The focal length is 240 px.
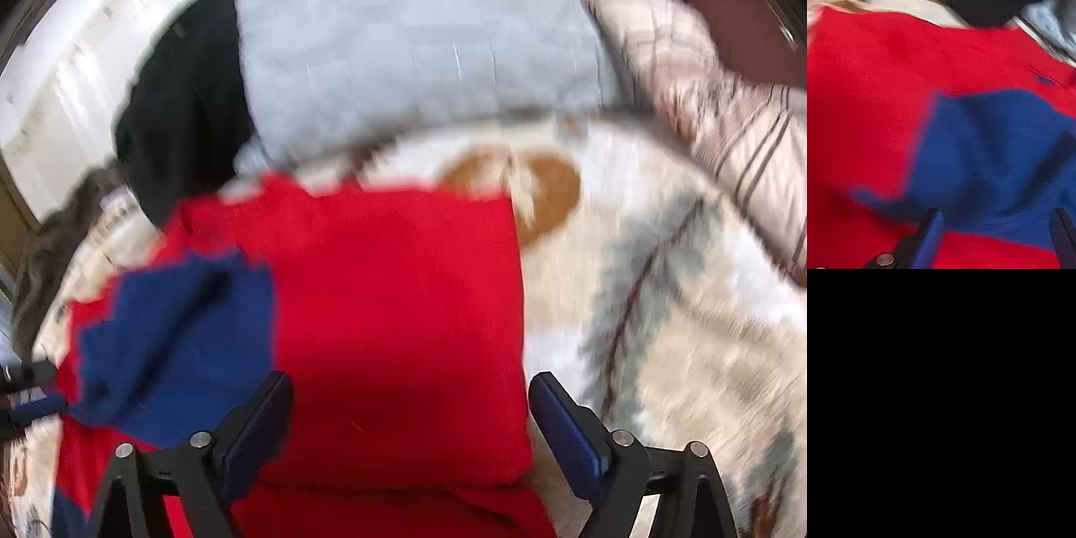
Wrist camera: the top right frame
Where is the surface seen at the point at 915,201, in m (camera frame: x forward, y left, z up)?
(0.155, 0.019, -0.044)

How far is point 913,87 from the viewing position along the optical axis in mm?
194

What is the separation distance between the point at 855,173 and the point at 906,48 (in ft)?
0.397

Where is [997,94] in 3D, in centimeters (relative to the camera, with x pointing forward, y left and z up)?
(20.0, -4.7, 3.5)

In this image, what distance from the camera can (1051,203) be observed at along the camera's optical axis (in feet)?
0.591

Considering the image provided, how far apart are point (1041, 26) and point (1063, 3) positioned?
5.7cm

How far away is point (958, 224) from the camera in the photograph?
16.0 centimetres

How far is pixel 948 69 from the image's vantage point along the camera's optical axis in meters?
0.217

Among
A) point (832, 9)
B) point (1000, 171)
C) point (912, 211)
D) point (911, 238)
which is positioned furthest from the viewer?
point (832, 9)

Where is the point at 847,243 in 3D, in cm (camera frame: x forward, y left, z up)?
(13.5, 6.4, -6.7)

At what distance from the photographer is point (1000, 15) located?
25.0 centimetres

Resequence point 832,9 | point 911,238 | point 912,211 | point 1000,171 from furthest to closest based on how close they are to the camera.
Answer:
point 832,9
point 1000,171
point 912,211
point 911,238

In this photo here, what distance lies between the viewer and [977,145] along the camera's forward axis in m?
0.180

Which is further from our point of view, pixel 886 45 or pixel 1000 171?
pixel 886 45

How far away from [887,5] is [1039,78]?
0.202m

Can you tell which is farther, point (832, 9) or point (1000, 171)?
point (832, 9)

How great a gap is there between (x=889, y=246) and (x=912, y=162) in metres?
0.059

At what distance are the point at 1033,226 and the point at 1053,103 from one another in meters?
0.141

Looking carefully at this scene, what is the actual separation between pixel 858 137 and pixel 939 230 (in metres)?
0.088

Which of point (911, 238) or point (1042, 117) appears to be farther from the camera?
point (1042, 117)

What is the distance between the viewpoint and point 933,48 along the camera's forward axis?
0.220 metres

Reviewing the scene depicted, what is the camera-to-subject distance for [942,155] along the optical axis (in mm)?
171

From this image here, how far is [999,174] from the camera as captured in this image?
6.84 inches
